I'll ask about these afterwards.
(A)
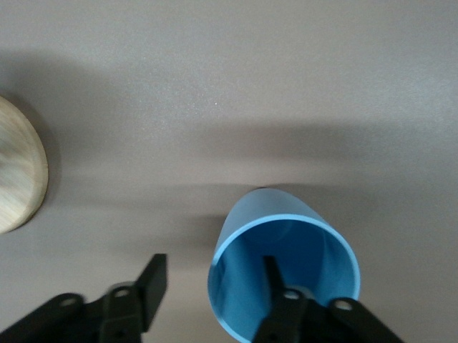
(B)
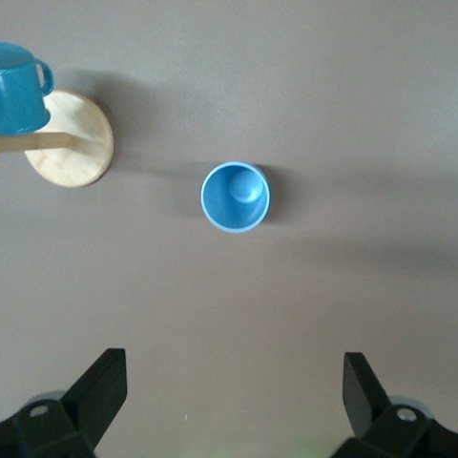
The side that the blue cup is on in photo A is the right.
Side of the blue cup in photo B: left.
